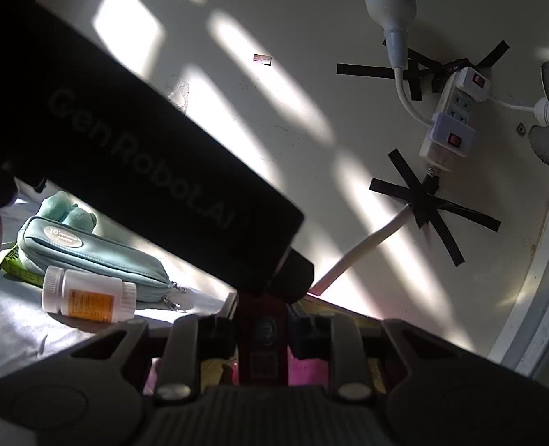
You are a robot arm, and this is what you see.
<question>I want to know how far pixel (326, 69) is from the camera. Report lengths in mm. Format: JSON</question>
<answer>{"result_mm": 428}</answer>
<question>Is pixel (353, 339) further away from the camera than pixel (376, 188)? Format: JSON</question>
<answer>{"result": false}</answer>
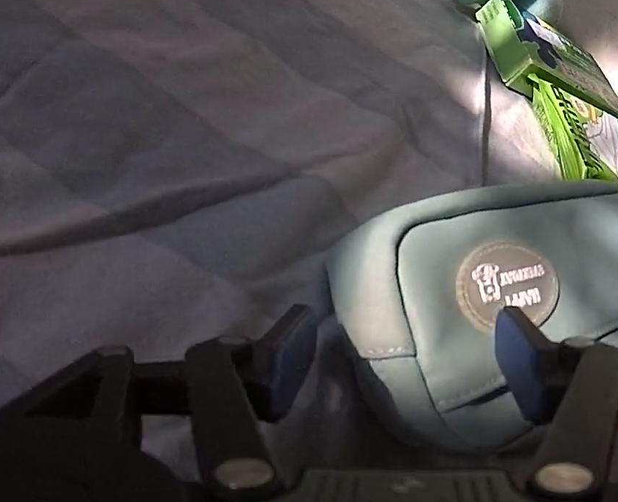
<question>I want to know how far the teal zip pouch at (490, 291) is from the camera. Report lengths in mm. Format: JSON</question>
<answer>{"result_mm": 159}</answer>
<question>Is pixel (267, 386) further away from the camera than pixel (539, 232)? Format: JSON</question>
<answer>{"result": false}</answer>
